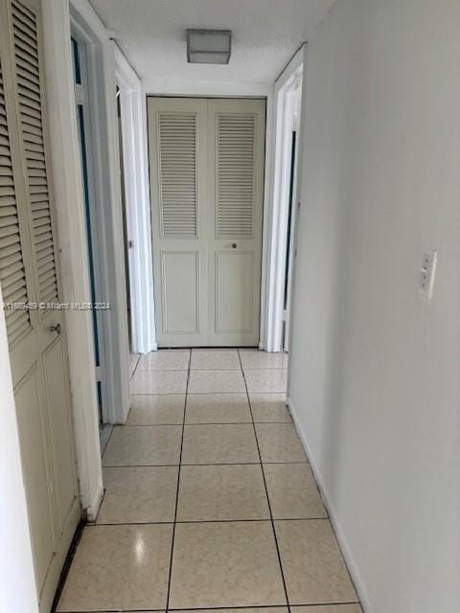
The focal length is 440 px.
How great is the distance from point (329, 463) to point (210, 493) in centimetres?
60

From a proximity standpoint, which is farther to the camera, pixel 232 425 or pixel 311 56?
pixel 232 425

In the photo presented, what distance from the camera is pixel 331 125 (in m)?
2.02

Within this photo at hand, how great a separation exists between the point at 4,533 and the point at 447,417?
1014mm

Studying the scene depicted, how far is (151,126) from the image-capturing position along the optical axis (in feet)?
11.7

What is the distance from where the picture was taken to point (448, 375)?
1.03m

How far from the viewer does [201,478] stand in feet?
7.47

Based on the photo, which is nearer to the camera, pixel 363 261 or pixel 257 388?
pixel 363 261

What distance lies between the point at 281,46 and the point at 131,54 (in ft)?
3.15

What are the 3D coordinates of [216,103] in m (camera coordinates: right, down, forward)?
(-0.11, -1.65, 3.56)

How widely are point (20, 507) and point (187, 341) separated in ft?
10.2

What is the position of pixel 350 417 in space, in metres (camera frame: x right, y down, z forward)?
(0.48, 0.44, 1.75)

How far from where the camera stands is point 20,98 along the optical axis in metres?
1.36

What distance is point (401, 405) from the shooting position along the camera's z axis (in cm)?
129

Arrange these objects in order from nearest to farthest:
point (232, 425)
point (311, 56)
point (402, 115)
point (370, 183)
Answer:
point (402, 115), point (370, 183), point (311, 56), point (232, 425)

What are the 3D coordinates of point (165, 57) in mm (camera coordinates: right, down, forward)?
(-424, -1629, 2865)

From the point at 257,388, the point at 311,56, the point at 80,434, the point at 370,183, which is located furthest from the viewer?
the point at 257,388

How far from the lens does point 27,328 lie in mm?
1387

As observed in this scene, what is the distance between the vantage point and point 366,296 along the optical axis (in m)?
1.57

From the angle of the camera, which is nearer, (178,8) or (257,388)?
(178,8)

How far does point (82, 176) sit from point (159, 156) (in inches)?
54.7

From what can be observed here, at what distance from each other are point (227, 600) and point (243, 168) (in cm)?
308

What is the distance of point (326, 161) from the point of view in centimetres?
210
